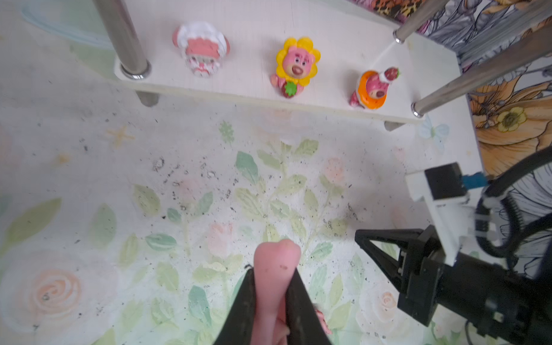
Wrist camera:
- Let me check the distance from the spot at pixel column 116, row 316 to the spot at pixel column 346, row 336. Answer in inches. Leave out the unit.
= 12.1
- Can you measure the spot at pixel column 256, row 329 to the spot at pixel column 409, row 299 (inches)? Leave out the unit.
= 8.1
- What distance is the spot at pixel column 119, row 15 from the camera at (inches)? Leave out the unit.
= 6.4
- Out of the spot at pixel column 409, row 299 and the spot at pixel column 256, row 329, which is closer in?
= spot at pixel column 256, row 329
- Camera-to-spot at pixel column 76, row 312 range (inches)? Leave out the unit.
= 8.5
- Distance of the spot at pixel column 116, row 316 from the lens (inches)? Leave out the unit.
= 9.0
